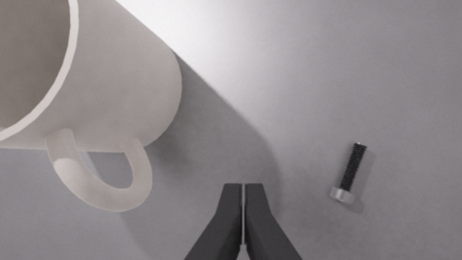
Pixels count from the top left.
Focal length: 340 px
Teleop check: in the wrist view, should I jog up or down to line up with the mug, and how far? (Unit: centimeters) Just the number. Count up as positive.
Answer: +4
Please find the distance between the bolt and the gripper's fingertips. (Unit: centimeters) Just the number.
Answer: 7
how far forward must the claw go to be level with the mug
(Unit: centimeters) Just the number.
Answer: 1
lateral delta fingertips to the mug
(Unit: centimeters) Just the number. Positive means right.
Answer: -6
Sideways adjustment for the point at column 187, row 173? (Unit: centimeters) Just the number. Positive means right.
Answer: -3
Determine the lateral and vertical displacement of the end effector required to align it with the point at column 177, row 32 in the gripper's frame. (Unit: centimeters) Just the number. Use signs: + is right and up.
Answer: -4, +6
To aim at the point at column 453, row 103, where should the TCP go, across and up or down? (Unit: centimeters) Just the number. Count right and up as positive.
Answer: +11, +2
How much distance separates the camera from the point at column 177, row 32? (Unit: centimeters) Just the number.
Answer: 21
